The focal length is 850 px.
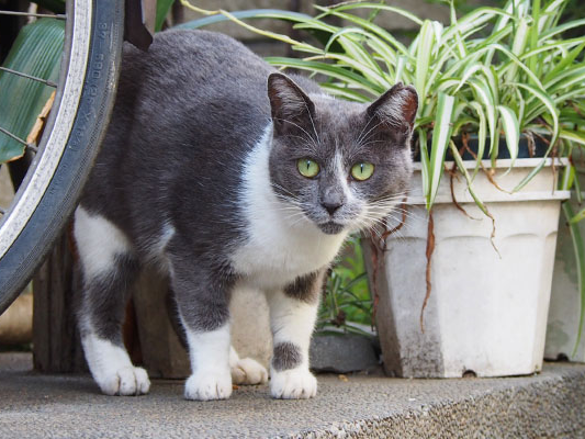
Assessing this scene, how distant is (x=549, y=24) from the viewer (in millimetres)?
2472

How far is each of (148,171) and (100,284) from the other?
308 millimetres

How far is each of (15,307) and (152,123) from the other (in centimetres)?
121

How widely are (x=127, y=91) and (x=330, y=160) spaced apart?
63 cm

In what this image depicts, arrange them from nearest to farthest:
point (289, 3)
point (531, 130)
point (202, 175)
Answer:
point (202, 175) → point (531, 130) → point (289, 3)

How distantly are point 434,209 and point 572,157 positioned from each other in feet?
1.75

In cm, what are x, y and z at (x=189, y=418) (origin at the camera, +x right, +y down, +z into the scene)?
(-19, 36, 153)

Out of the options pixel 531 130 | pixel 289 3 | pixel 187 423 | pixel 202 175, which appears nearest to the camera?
pixel 187 423

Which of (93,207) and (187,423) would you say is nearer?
(187,423)

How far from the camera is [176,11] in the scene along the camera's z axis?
2884 mm

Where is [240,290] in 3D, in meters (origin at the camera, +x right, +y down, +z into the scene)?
(-0.13, 0.18, 2.10)

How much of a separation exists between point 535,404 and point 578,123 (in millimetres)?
757

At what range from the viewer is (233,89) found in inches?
80.3

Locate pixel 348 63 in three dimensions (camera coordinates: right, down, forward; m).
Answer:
(0.15, -0.43, 2.32)

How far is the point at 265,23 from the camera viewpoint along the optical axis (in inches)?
167

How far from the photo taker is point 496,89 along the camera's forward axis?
220 centimetres

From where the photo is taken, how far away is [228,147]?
1.93m

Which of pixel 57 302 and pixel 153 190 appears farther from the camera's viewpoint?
pixel 57 302

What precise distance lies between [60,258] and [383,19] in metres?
2.42

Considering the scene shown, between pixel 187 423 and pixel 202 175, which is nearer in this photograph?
pixel 187 423

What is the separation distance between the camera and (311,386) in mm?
1873

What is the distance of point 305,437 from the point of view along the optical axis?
1383 mm

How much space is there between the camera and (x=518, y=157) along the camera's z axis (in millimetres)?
2243
